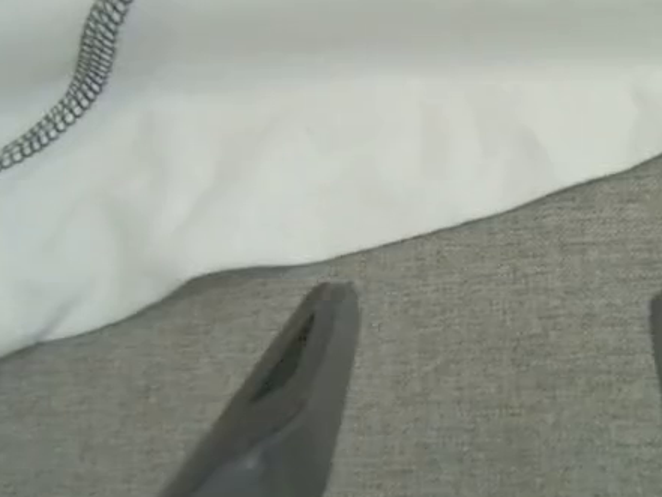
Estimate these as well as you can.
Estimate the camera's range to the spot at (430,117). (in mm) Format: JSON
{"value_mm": 166}
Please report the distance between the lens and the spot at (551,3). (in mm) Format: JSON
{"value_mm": 151}
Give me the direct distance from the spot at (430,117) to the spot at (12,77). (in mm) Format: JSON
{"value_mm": 108}
